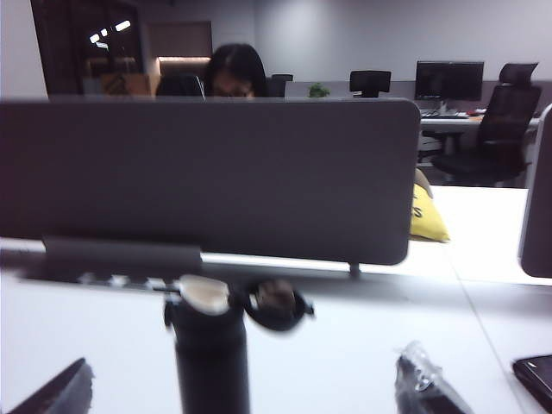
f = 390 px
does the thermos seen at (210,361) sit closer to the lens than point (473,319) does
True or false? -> true
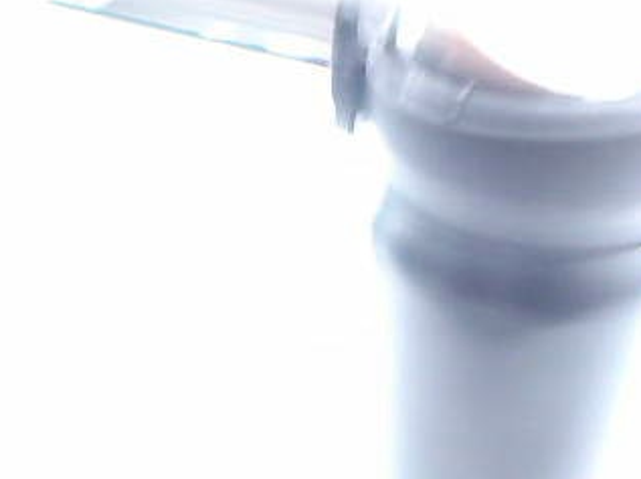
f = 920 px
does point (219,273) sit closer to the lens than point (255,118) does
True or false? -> true
